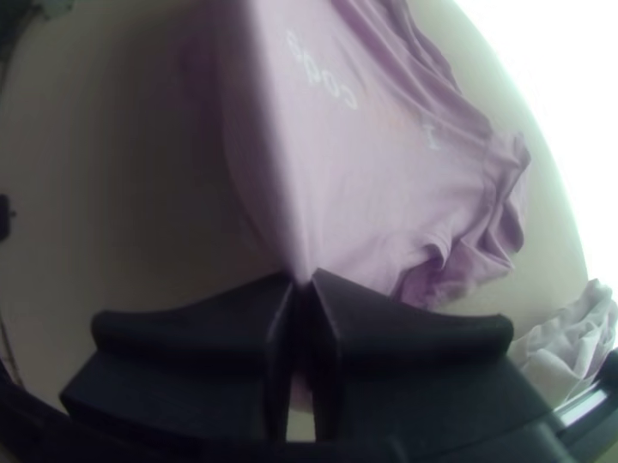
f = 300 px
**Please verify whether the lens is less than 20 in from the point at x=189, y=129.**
Yes.

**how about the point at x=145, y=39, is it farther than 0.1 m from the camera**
Yes.

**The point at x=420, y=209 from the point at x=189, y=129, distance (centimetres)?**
21.7 cm.

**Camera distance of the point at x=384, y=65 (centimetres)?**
27.5 cm.

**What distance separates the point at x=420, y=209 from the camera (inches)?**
9.9 in.

